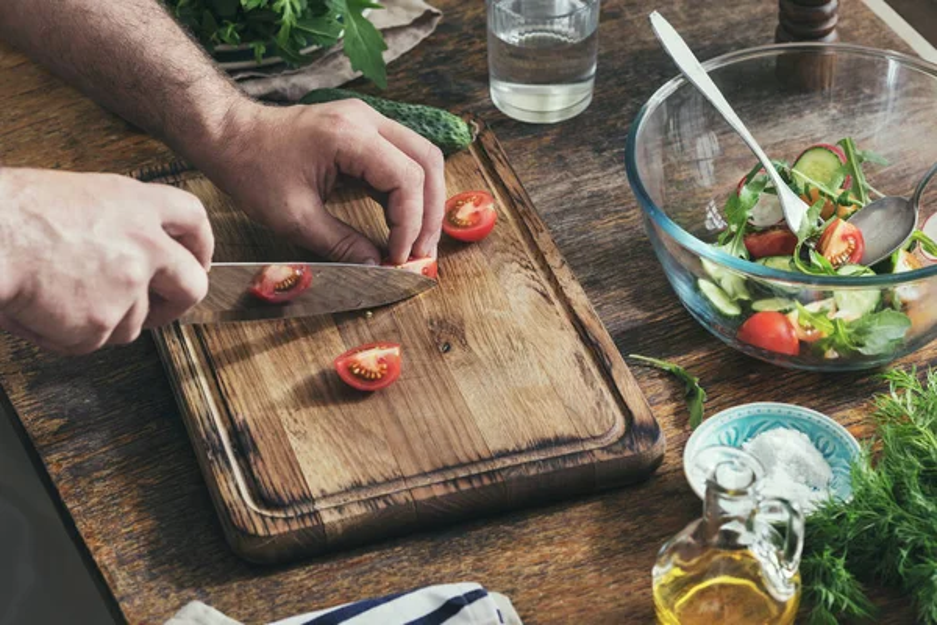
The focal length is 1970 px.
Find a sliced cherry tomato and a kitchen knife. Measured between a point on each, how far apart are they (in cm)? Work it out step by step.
Sliced cherry tomato: pixel (369, 366), depth ≈ 123.4 cm
Kitchen knife: pixel (308, 300), depth ≈ 127.6 cm
Gap across the image ≈ 5.8 cm
Depth gap = 127.6 - 123.4 = 4.2 cm
Total distance = √(gap across the image² + depth gap²) = √(5.8² + 4.2²) = 7.2 cm
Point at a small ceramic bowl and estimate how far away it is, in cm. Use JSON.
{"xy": [772, 419], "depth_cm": 120.5}
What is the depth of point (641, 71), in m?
1.52
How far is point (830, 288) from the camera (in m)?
1.18
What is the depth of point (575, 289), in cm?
129.7
